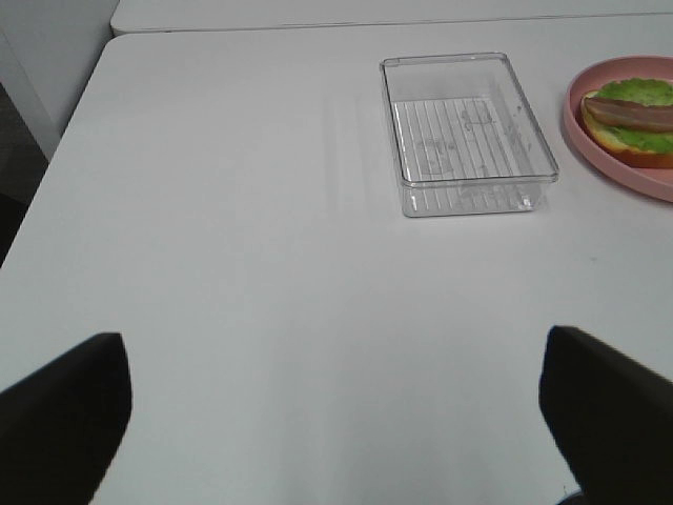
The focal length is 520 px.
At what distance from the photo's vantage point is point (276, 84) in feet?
1.996

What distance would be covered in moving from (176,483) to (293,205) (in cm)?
24.6

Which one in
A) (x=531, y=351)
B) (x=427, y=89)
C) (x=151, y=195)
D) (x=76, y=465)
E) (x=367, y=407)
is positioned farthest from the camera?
(x=427, y=89)

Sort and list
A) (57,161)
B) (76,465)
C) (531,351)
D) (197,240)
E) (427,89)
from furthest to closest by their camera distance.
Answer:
(427,89) > (57,161) > (197,240) > (531,351) > (76,465)

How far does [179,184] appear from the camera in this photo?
1.656 feet

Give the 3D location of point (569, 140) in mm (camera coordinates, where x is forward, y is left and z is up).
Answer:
(535, -240, 91)

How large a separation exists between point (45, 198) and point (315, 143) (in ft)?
0.868

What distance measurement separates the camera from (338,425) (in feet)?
1.154

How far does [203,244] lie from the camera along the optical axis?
1.495 feet

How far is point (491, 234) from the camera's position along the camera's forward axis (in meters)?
0.459

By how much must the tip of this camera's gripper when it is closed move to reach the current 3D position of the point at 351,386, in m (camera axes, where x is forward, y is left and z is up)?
(0.248, -0.012, -0.080)

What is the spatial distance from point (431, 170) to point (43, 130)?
0.423m

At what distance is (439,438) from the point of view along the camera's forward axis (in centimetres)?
34.6

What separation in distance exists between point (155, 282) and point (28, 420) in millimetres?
361

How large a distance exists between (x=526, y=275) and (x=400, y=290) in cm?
10.6

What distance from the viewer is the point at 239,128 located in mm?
557

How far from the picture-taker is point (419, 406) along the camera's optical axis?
0.359m

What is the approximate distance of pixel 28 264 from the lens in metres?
0.445

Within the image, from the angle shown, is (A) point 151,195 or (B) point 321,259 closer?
(B) point 321,259

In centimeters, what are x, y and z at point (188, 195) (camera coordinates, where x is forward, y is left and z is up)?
(49.5, 13.9, 3.2)

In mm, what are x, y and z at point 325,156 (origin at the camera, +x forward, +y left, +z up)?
(529, 9, 74)

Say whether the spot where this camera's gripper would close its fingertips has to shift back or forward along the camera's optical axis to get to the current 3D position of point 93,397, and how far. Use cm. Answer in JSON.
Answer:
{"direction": "back", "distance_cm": 1.8}

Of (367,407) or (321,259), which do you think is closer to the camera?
(367,407)

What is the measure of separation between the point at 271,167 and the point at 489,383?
11.19 inches

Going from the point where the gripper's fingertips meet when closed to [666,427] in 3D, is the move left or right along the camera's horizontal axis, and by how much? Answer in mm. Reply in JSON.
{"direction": "right", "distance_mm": 51}

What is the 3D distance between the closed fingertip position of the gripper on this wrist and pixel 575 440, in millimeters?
53
